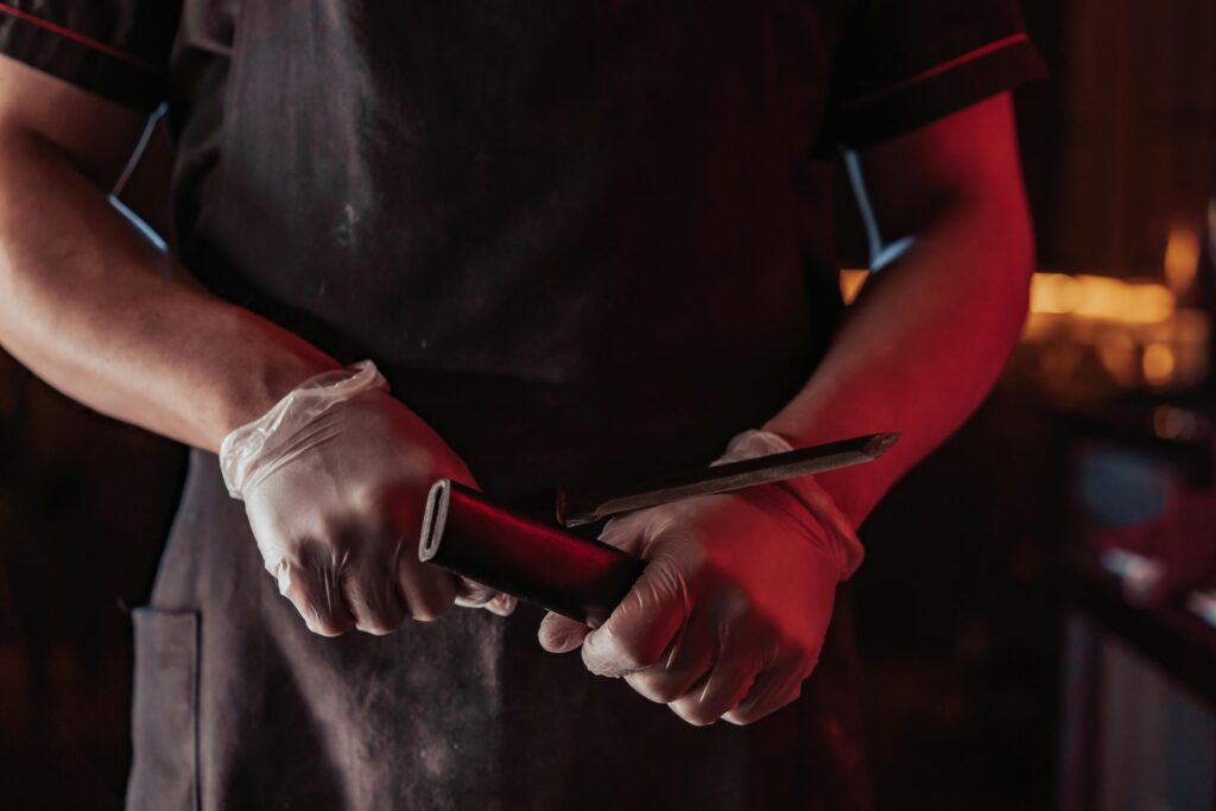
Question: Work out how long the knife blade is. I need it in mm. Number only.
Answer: 161

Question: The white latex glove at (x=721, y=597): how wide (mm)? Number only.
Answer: 117

